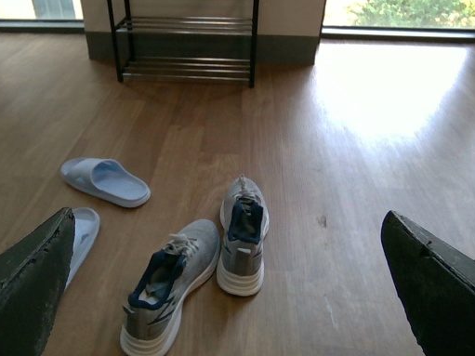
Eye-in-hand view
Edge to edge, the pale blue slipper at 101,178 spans 93 millimeters.
